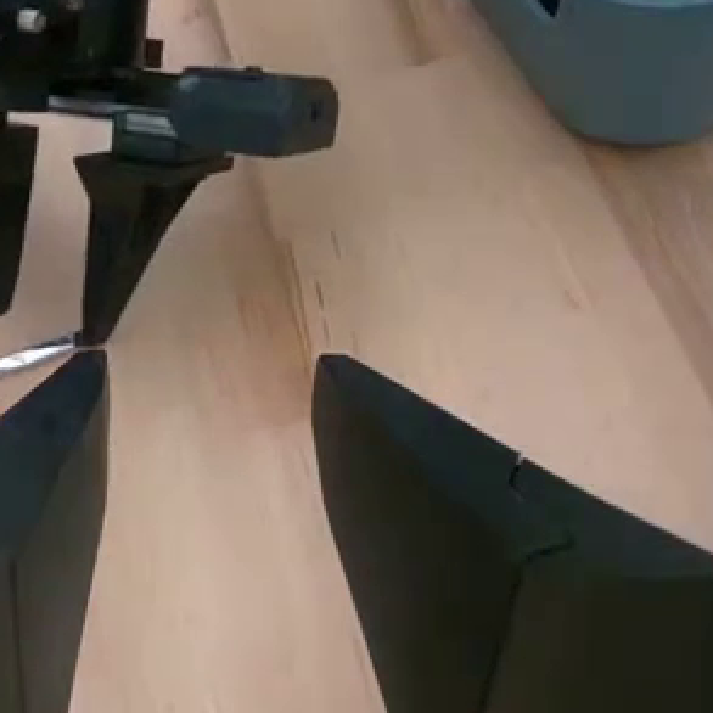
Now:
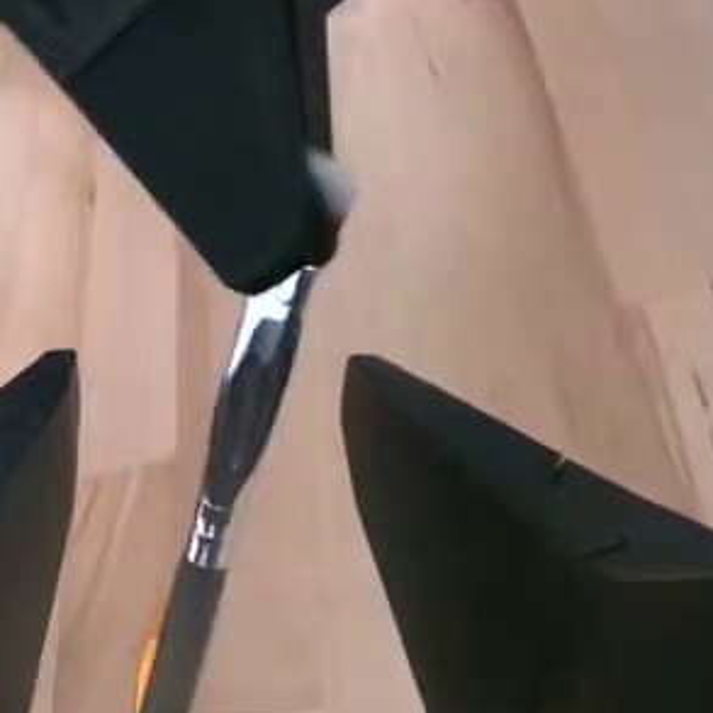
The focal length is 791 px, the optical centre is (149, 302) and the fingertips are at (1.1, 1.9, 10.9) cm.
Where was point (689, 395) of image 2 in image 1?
[313, 299]
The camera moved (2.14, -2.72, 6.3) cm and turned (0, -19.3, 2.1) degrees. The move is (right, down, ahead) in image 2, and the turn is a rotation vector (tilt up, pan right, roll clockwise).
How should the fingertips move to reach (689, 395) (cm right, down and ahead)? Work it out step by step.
Same point in image 1: (313, 299)
Lens distortion: small
With the camera's turn undone = (313, 299) rotated by (0, 19.3, -2.1) degrees = (624, 286)
Shift in y = 286 - 395 = -109 px
Pixels from centre = 286 - 302 = -16 px
Depth = (focal length * move down - pixels from centre * move ahead) / shift = (791 * (-2.72) - (-16) * 6.3) / (-109) = (-2151.52 - (-100.8)) / (-109) = -2050.72 / (-109) = 18.8 cm
Right of the camera: about 13.0 cm
Down from the camera: about 2.2 cm
From the fingertips = (right, down, depth) - fingertips = (13.0, 2.2, 18.8) - (1.1, 1.9, 10.9) = (11.9, 0.3, 7.9) cm
Would the fingertips close on that exact spot? no
